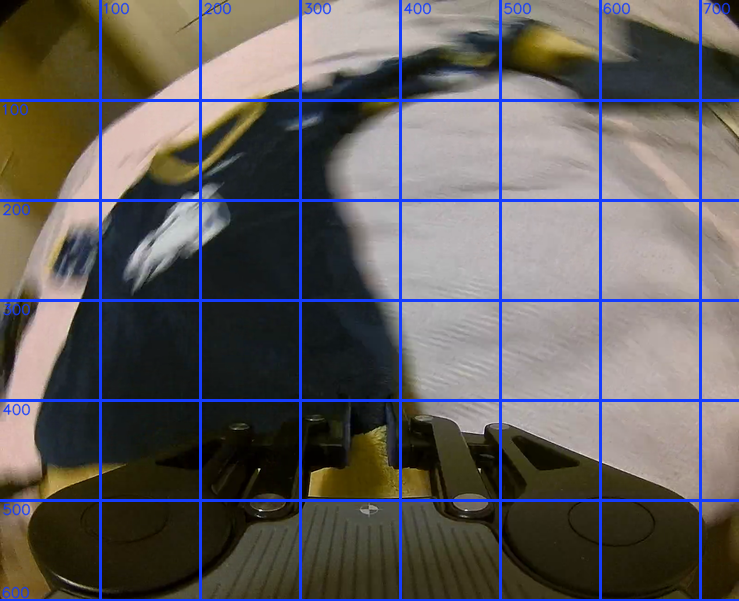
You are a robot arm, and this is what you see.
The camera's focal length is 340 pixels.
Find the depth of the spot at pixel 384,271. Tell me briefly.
About 183 millimetres.
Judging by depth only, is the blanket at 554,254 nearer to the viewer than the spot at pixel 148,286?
Yes.
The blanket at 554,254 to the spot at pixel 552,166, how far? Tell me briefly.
It's about 62 millimetres.
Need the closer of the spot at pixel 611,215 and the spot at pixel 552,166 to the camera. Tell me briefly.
The spot at pixel 611,215 is closer.
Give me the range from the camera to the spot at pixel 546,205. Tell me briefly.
About 158 millimetres.
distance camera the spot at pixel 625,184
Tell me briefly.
145 millimetres, roughly.
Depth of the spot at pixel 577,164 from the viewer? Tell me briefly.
Its depth is about 160 millimetres.
